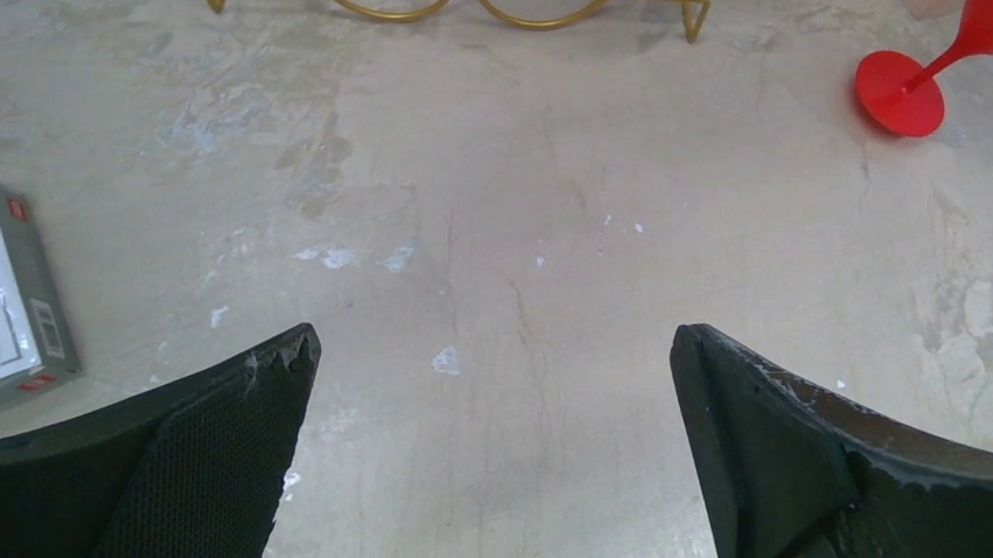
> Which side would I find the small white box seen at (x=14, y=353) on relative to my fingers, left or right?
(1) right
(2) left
2
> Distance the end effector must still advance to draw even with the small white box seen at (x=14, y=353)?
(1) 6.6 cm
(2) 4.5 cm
1
